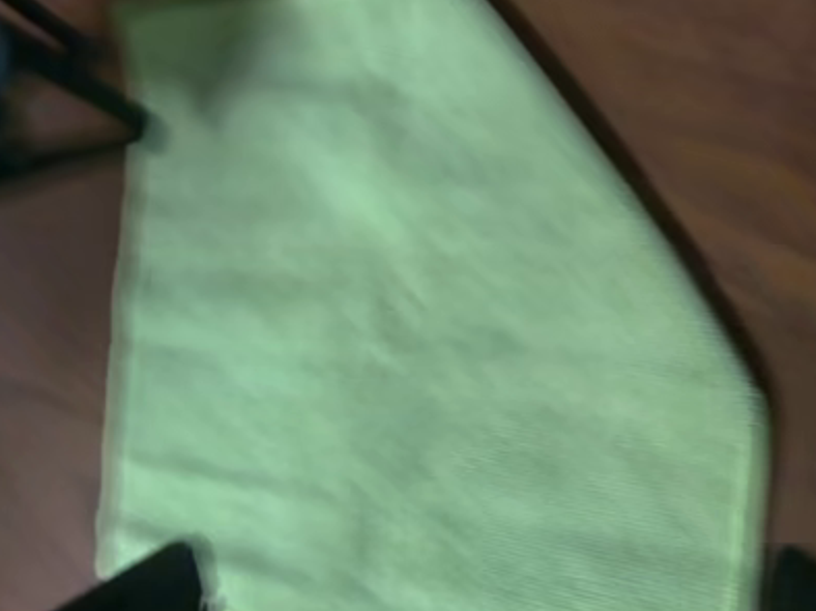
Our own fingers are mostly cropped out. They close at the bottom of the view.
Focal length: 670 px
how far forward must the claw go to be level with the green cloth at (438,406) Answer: Roughly 17.3 cm ahead of the tips.
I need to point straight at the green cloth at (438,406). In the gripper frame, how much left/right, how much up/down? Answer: Shift 1.7 cm to the left and 6.7 cm down.
